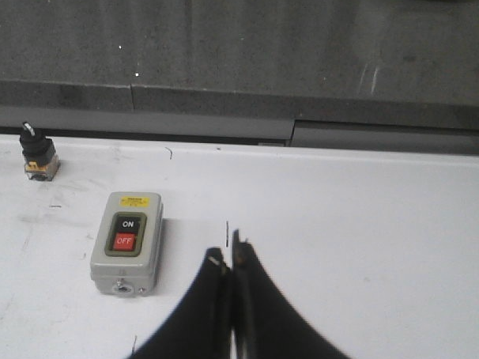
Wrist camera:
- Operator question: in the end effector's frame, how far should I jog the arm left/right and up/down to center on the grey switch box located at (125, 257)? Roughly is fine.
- It's 4 inches to the left and 5 inches down in the gripper's frame.
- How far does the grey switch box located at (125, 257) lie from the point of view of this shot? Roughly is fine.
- Close to 14 inches.
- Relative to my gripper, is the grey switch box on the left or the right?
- I'd say left.
